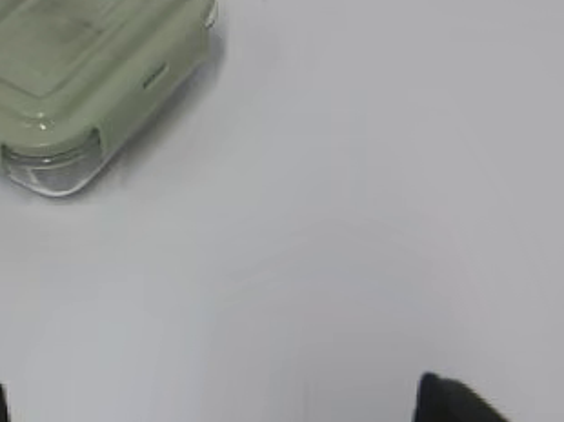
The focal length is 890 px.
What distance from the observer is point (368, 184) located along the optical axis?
43.6 centimetres

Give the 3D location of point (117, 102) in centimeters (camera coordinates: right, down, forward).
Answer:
(-7.3, -4.8, 39.4)

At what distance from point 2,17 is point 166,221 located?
0.12 metres

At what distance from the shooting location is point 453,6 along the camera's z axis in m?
0.52

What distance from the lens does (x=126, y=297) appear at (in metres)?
0.39

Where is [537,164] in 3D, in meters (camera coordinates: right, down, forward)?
(0.123, -0.022, 0.447)

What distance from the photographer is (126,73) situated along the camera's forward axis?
401 mm

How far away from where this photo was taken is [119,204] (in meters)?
0.42

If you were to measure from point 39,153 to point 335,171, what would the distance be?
0.14 meters

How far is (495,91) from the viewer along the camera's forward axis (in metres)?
0.48

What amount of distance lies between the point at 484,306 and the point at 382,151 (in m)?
0.10

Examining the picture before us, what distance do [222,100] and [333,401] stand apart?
178 millimetres

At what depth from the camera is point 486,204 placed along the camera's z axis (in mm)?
430

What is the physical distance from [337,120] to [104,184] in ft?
0.40

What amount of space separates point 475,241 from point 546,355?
0.207ft

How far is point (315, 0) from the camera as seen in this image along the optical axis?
20.41 inches

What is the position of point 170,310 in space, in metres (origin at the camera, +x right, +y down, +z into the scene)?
(-0.049, 0.044, 0.388)

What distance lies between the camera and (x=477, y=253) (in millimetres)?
412
